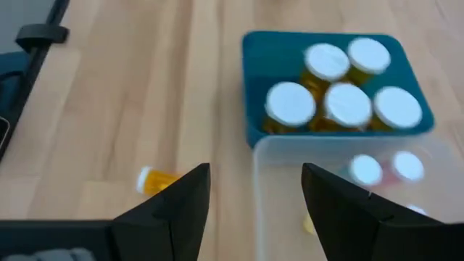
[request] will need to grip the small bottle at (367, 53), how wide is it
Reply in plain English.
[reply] Width-wise, the small bottle at (367, 53) comes in at 4.3 centimetres.
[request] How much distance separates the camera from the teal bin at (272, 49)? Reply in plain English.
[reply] The scene depth at the teal bin at (272, 49) is 27.4 centimetres.
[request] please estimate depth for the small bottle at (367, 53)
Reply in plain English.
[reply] The distance between the camera and the small bottle at (367, 53) comes out to 25.2 centimetres.
